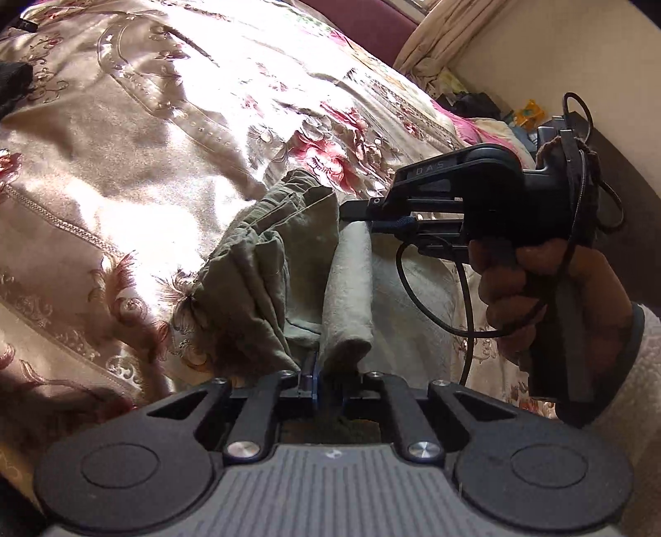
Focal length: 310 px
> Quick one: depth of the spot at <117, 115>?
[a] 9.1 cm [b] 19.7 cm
b
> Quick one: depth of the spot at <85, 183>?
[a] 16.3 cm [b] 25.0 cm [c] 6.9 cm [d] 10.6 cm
a
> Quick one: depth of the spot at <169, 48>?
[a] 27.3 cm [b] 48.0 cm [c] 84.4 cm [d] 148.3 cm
a
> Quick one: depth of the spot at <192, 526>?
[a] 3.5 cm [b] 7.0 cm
a
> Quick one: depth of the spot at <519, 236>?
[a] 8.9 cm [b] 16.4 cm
b
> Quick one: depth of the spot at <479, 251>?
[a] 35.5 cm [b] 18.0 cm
b
